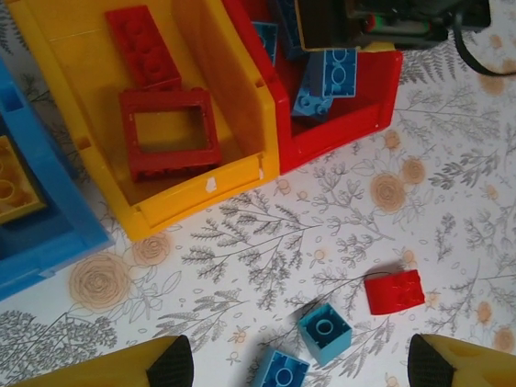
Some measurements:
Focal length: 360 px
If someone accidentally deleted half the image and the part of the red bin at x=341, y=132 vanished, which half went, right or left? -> right
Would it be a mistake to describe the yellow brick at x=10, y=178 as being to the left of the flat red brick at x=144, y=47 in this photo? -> no
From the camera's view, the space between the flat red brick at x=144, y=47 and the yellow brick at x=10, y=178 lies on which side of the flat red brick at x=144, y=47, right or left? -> left
